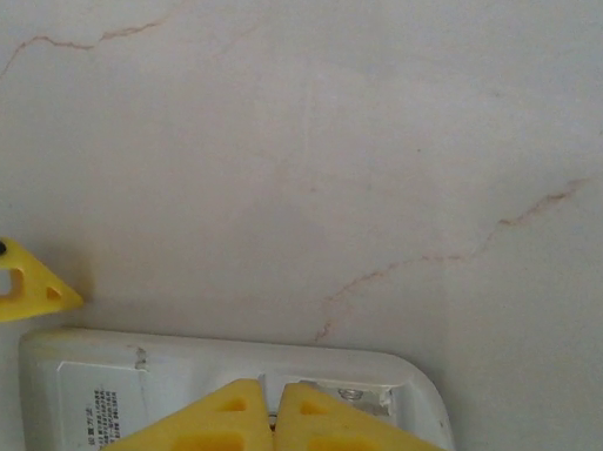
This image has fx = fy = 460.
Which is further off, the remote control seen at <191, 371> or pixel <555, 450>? the remote control seen at <191, 371>
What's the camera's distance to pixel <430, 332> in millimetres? 112 millimetres
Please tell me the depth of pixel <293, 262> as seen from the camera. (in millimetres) 126 millimetres
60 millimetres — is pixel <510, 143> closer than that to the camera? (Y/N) N
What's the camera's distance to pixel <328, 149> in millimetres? 121 millimetres
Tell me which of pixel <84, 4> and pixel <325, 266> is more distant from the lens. pixel <84, 4>
